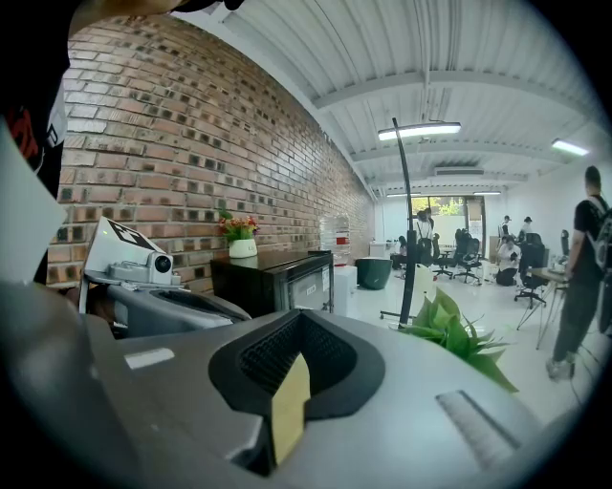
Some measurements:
(1) What's the camera depth reading for the spot at pixel (189, 199)?
Solution: That's 489 millimetres.
(2) What depth does the camera see the spot at pixel (308, 274) at?
Solution: The depth is 482 millimetres.
(3) Need depth of the spot at pixel (397, 217) from the camera.
Solution: 4048 millimetres.
(4) Say whether the spot at pixel (432, 205) sits closer to the lens than the spot at pixel (255, 220) does.
Solution: Nope
(5) The spot at pixel (282, 189) nearer to the lens than the spot at pixel (312, 307)?
Solution: Nope
(6) The spot at pixel (397, 217) from the spot at pixel (432, 205), distance?
Solution: About 1393 millimetres, straight-line.
